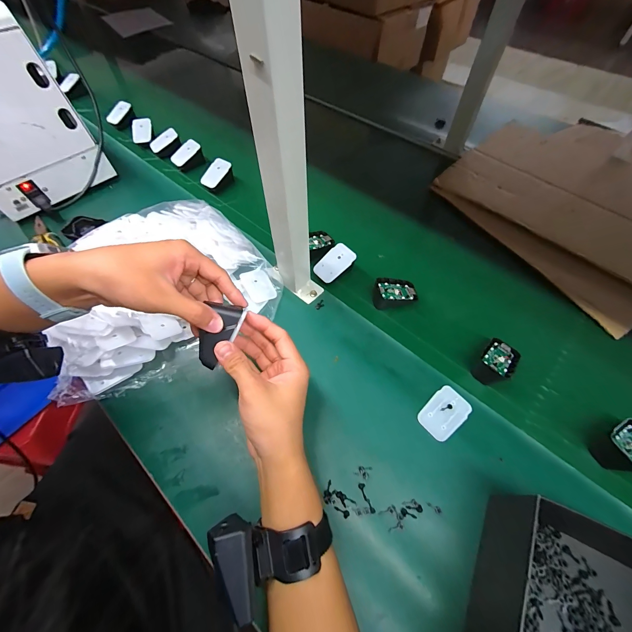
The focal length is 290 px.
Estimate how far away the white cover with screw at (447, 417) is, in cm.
37.9
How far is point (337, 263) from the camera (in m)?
0.486
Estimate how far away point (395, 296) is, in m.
0.454
